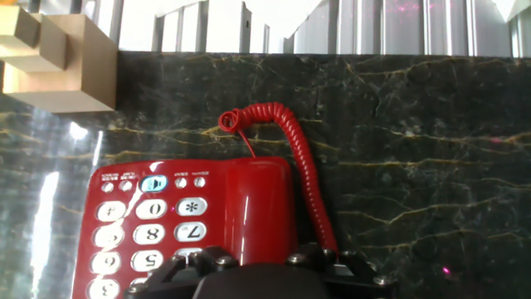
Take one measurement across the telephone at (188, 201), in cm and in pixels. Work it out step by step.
True size ≈ 18.1 cm
Edges: (82, 226), (315, 173)
Size in pixels = √((315 - 82)² + (226 - 173)²) = 239 px
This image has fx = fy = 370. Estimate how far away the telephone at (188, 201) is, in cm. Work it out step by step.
Depth = focal length · true size / size in pixels = 370 · 18.1 / 239 = 28.0 cm
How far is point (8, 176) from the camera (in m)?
0.32
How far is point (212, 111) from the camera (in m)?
0.33
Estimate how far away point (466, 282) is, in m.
0.30
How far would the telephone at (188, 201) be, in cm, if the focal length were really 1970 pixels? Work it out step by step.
Depth = focal length · true size / size in pixels = 1970 · 18.1 / 239 = 149.2 cm
